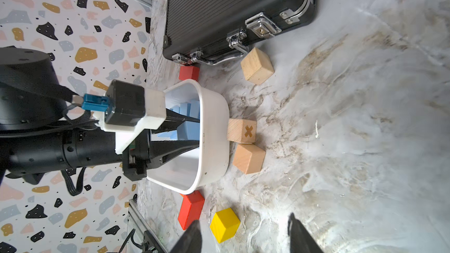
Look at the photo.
Question: To pick up the yellow cube at (226, 222), how wide is it across in cm?
Answer: About 4.2 centimeters

Question: I'd like the distance from the camera to the white bin at (207, 164). Use cm.
Answer: About 24.3 centimeters

Question: What's the depth to the yellow cube at (226, 222) in cm?
Answer: About 25.5 centimeters

